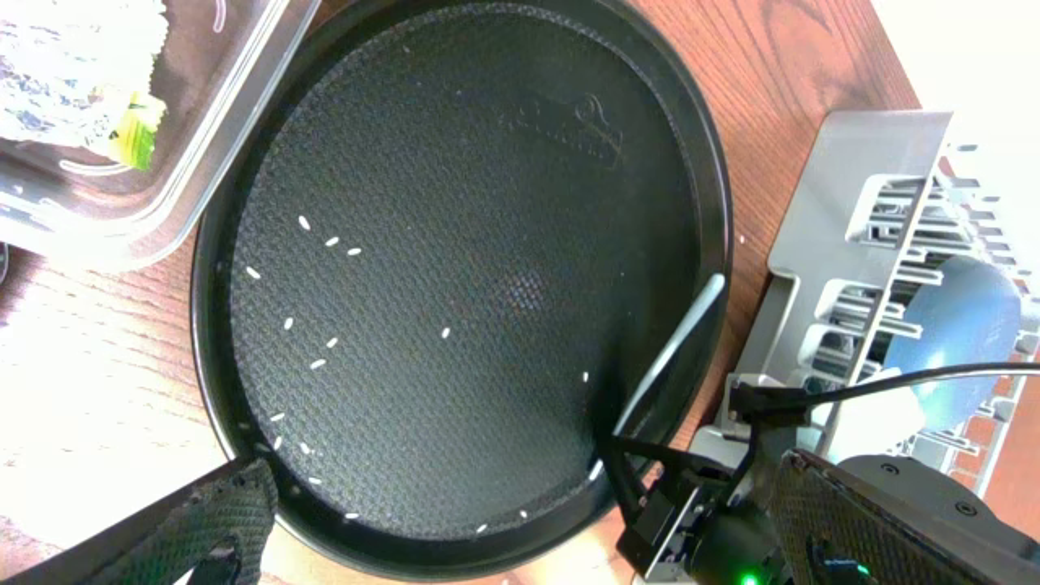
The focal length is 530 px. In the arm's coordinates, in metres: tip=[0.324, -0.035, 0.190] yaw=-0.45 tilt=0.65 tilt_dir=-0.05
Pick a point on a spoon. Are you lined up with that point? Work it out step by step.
Spoon: pixel (670, 348)
Where the gripper would land, going straight down: (289, 292)
Gap right in the picture: about 0.257 m
Gap up in the picture: about -0.070 m
Picture right, in the arm's axes = (cos(yaw), sin(yaw)) = (cos(-0.45), sin(-0.45)) = (0.900, -0.435)
Picture up, in the arm's axes = (-sin(yaw), cos(yaw)) = (0.435, 0.900)
Move = gap right * picture right + gap up * picture up = 0.257 * (0.900, -0.435) + (-0.070) * (0.435, 0.900) = (0.201, -0.175) m
Target = tip + move = (0.324, -0.035) + (0.201, -0.175) = (0.525, -0.210) m
Distance to move = sqrt(0.201^2 + (-0.175)^2) = 0.267 m
Lined up (within 0.02 m)? 0.267 >= 0.02, so no
